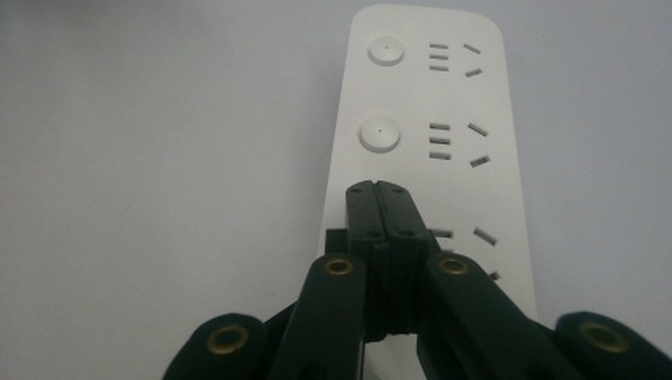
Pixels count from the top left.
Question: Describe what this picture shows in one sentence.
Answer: A black robot gripper is held over a white power strip with round buttons and socket slots, lying on a plain pale grey surface.

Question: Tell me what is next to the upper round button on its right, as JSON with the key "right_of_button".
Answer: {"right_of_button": "socket slots"}

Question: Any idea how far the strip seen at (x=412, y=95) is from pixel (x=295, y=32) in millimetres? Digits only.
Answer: 96

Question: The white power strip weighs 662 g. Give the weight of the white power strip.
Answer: 662 g

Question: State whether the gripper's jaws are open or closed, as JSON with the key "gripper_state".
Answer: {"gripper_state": "closed"}

